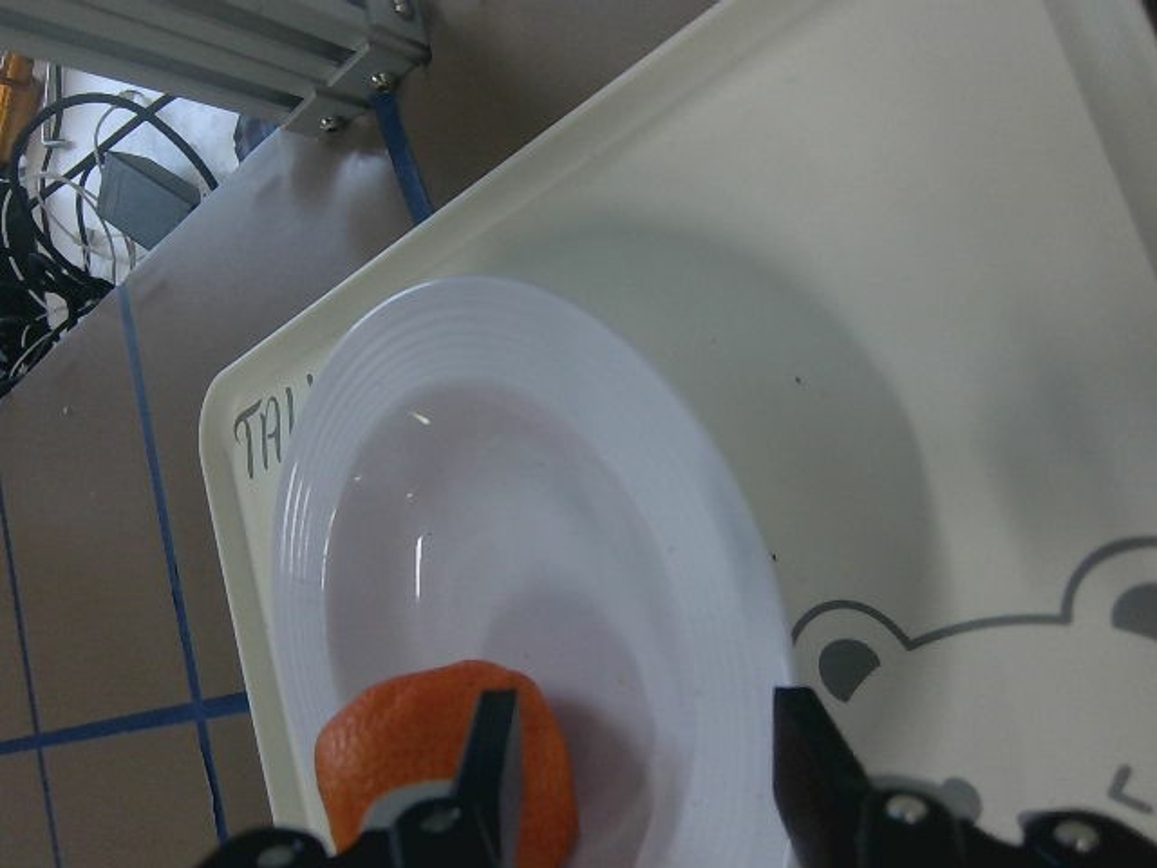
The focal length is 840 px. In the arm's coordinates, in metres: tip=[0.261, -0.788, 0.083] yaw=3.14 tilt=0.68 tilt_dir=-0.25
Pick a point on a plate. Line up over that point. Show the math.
Plate: at (503, 496)
Where the gripper would land: (763, 681)
Gap right in the picture ≈ -0.096 m
Gap up in the picture ≈ 0.044 m
Picture right, in the arm's axes = (cos(yaw), sin(yaw)) = (cos(3.14), sin(3.14)) = (-1.000, 0.002)
Picture up, in the arm's axes = (-sin(yaw), cos(yaw)) = (-0.002, -1.000)
Move = gap right × picture right + gap up × picture up = -0.096 × (-1.000, 0.002) + 0.044 × (-0.002, -1.000) = (0.096, -0.044) m
New position = tip + move = (0.261, -0.788) + (0.096, -0.044) = (0.357, -0.832) m
Length of the move = √(0.096² + (-0.044)²) = 0.106 m
Lined up to begin with (within 0.02 m)? 0.106 ≥ 0.02, so no
